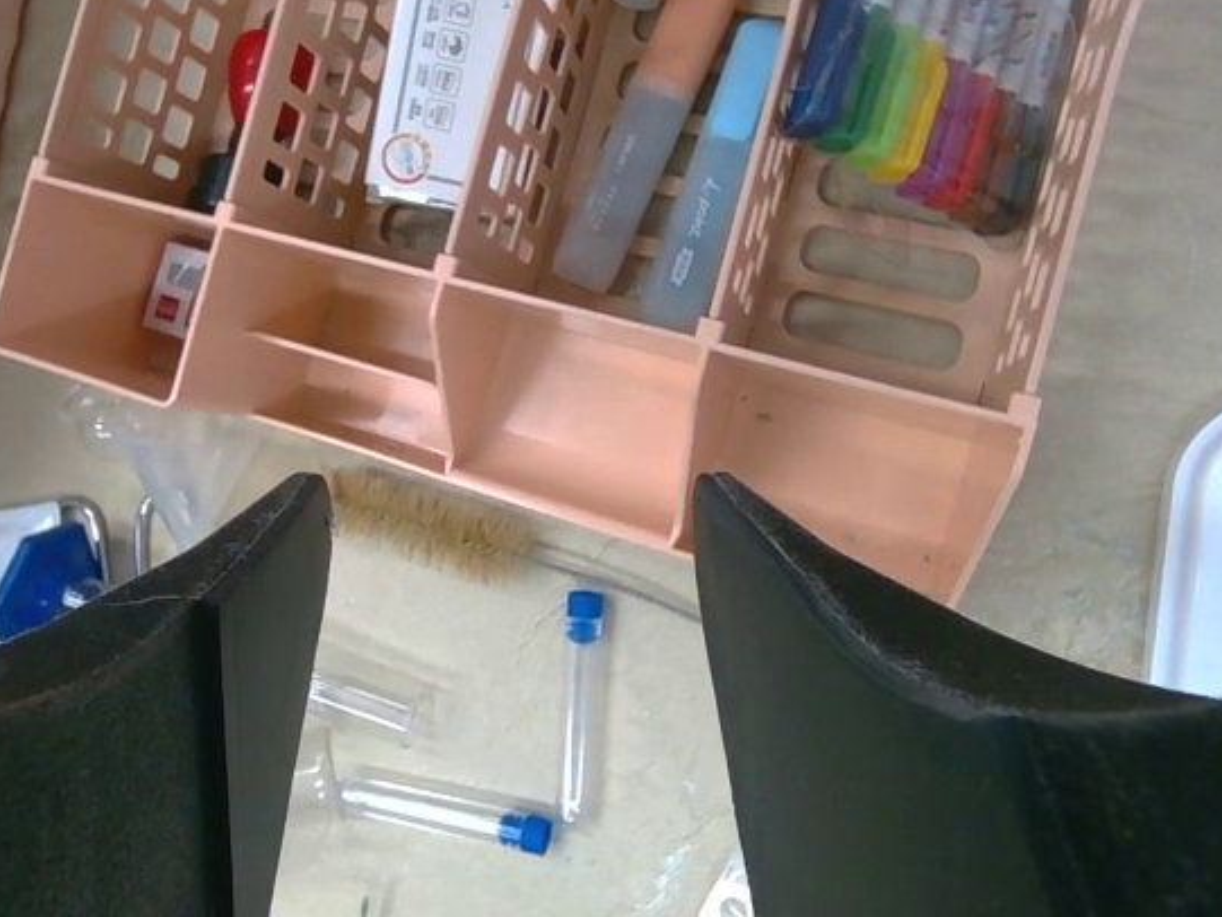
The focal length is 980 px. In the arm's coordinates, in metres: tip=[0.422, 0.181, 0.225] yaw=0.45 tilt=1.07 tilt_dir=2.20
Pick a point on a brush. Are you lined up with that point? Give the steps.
Brush: at (457, 534)
Where the gripper would land if lowered straight down: (698, 513)
Offset right in the picture ≈ -0.091 m
Offset up in the picture ≈ -0.007 m
Picture right, in the arm's axes = (cos(yaw), sin(yaw)) = (cos(0.45), sin(0.45)) = (0.900, 0.435)
Picture up, in the arm's axes = (-sin(yaw), cos(yaw)) = (-0.435, 0.900)
Move = offset right · picture right + offset up · picture up = -0.091 · (0.900, 0.435) + (-0.007) · (-0.435, 0.900) = (-0.079, -0.046) m
New position = tip + move = (0.422, 0.181) + (-0.079, -0.046) = (0.343, 0.135) m
Length of the move = √((-0.079)² + (-0.046)²) = 0.091 m
Lined up (within 0.02 m)? 0.091 ≥ 0.02, so no
